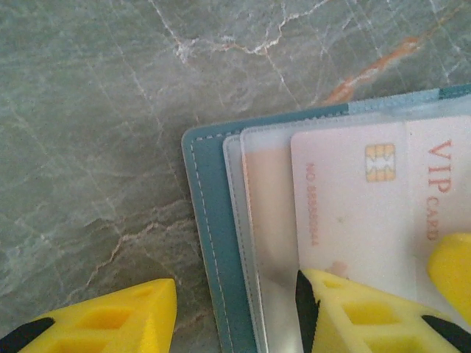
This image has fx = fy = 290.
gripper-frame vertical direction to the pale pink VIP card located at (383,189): Up.
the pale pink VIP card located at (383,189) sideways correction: 0.04 m to the right.
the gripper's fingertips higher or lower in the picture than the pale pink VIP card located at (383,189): Lower.
